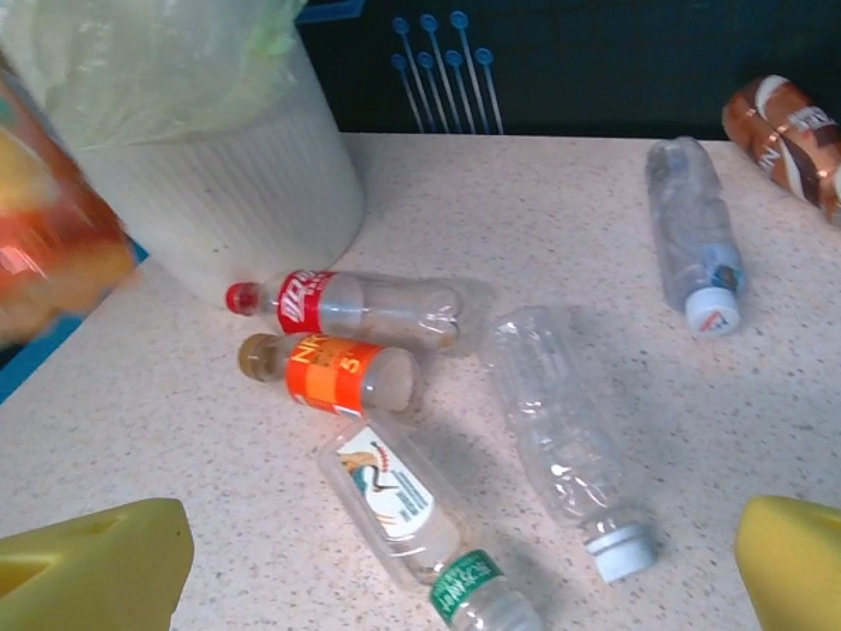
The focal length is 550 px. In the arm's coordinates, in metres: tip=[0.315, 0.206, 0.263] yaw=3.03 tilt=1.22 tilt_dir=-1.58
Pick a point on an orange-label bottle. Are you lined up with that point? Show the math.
Orange-label bottle: at (340, 376)
Spot straight below the gripper: below the picture
Gap right in the picture: about -0.136 m
Gap up in the picture: about 0.192 m
Picture right, in the arm's axes = (cos(yaw), sin(yaw)) = (cos(3.03), sin(3.03)) = (-0.994, 0.111)
Picture up, in the arm's axes = (-sin(yaw), cos(yaw)) = (-0.111, -0.994)
Move = gap right * picture right + gap up * picture up = -0.136 * (-0.994, 0.111) + 0.192 * (-0.111, -0.994) = (0.114, -0.206) m
Target = tip + move = (0.315, 0.206) + (0.114, -0.206) = (0.429, 0.000) m
Length of the move = sqrt(0.114^2 + (-0.206)^2) = 0.235 m
Lined up (within 0.02 m)? 0.235 >= 0.02, so no
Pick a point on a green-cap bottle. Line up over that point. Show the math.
Green-cap bottle: at (416, 519)
Spot straight below the gripper: below the picture
Gap right in the picture: about -0.078 m
Gap up in the picture: about 0.088 m
Picture right, in the arm's axes = (cos(yaw), sin(yaw)) = (cos(3.03), sin(3.03)) = (-0.994, 0.111)
Picture up, in the arm's axes = (-sin(yaw), cos(yaw)) = (-0.111, -0.994)
Move = gap right * picture right + gap up * picture up = -0.078 * (-0.994, 0.111) + 0.088 * (-0.111, -0.994) = (0.068, -0.096) m
Target = tip + move = (0.315, 0.206) + (0.068, -0.096) = (0.383, 0.110) m
Length of the move = sqrt(0.068^2 + (-0.096)^2) = 0.118 m
Already lined up (within 0.02 m)? 0.118 >= 0.02, so no
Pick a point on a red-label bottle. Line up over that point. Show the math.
Red-label bottle: at (354, 306)
Spot straight below the gripper: below the picture
Gap right in the picture: about -0.140 m
Gap up in the picture: about 0.268 m
Picture right, in the arm's axes = (cos(yaw), sin(yaw)) = (cos(3.03), sin(3.03)) = (-0.994, 0.111)
Picture up, in the arm's axes = (-sin(yaw), cos(yaw)) = (-0.111, -0.994)
Move = gap right * picture right + gap up * picture up = -0.140 * (-0.994, 0.111) + 0.268 * (-0.111, -0.994) = (0.109, -0.282) m
Target = tip + move = (0.315, 0.206) + (0.109, -0.282) = (0.424, -0.076) m
Length of the move = sqrt(0.109^2 + (-0.282)^2) = 0.302 m
Already lined up (within 0.02 m)? 0.302 >= 0.02, so no
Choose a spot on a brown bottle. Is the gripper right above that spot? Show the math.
Brown bottle: at (796, 145)
Spot straight below the gripper: below the picture
Gap right in the picture: about 0.213 m
Gap up in the picture: about 0.342 m
Picture right, in the arm's axes = (cos(yaw), sin(yaw)) = (cos(3.03), sin(3.03)) = (-0.994, 0.111)
Picture up, in the arm's axes = (-sin(yaw), cos(yaw)) = (-0.111, -0.994)
Move = gap right * picture right + gap up * picture up = 0.213 * (-0.994, 0.111) + 0.342 * (-0.111, -0.994) = (-0.250, -0.316) m
Target = tip + move = (0.315, 0.206) + (-0.250, -0.316) = (0.065, -0.110) m
Length of the move = sqrt((-0.250)^2 + (-0.316)^2) = 0.403 m
Lined up (within 0.02 m)? 0.403 >= 0.02, so no
